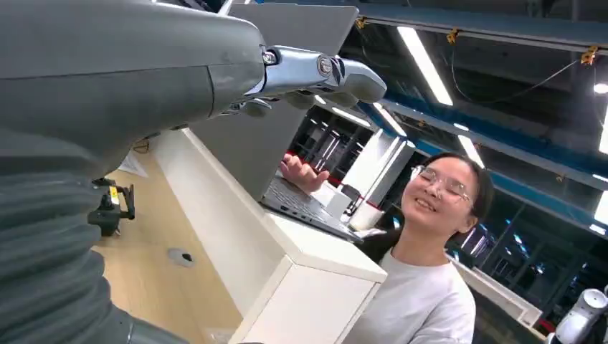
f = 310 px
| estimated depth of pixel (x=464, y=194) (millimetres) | 656 |
